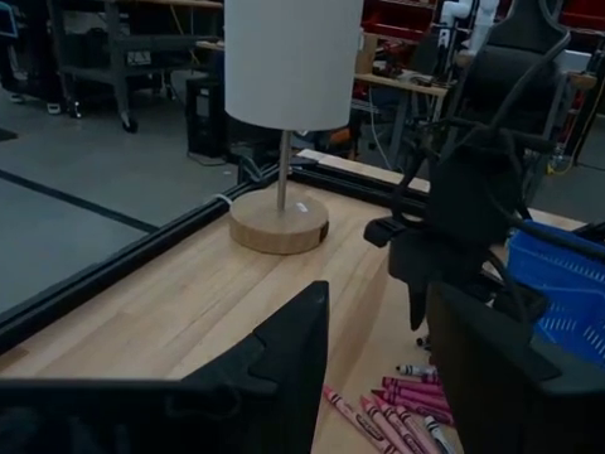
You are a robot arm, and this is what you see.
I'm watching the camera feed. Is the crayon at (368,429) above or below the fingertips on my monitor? below
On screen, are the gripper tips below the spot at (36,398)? no
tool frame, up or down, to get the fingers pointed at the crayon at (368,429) down
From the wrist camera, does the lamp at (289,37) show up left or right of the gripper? left
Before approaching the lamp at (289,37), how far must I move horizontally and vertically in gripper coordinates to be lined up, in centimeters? 7 left and 10 up
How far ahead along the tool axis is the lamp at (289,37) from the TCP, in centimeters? 37
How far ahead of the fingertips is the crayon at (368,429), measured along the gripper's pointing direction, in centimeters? 16
